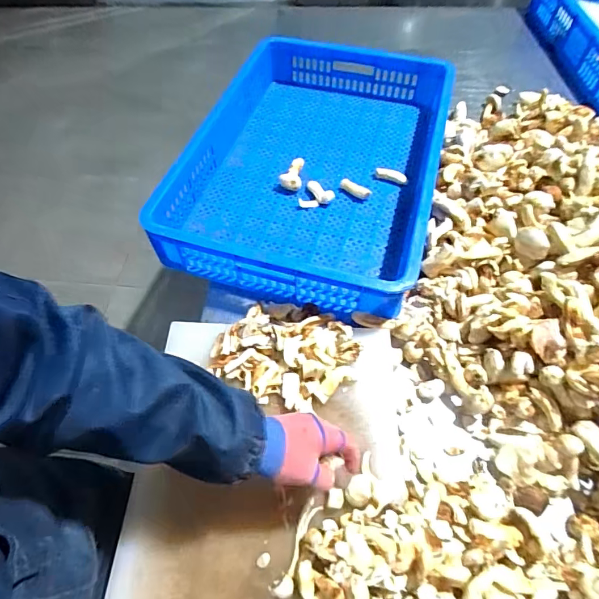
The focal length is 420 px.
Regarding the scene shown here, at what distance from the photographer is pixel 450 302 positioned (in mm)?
604

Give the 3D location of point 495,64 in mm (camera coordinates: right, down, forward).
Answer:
(447, -539, 941)

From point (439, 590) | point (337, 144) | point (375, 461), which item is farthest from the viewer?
point (337, 144)

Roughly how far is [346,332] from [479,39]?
3.324 feet

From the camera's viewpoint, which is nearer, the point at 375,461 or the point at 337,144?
the point at 375,461

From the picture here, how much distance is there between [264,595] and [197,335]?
0.320 m

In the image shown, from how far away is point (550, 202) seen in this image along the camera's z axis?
0.625 m

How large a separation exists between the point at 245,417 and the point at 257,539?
0.174 metres

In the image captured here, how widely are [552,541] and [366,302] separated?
0.343 m

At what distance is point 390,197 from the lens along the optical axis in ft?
2.428

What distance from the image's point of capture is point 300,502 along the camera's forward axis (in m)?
0.484

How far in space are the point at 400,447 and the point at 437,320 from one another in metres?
0.184

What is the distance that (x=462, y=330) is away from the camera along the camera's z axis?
59.2cm

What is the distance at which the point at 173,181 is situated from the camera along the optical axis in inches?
25.85

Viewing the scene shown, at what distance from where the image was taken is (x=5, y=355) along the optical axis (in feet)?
0.879

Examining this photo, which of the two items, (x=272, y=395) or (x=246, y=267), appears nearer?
(x=272, y=395)

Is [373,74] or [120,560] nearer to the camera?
[120,560]

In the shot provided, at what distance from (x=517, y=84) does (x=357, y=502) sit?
955mm

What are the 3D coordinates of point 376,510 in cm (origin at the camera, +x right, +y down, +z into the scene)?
(8.2, 22.7, 46.7)

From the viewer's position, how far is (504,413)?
1.751ft

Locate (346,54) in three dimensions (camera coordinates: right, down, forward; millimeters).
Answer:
(96, -506, 836)

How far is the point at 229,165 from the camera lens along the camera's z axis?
0.785 meters

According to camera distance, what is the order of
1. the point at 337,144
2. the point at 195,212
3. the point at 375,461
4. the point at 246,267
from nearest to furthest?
1. the point at 375,461
2. the point at 246,267
3. the point at 195,212
4. the point at 337,144
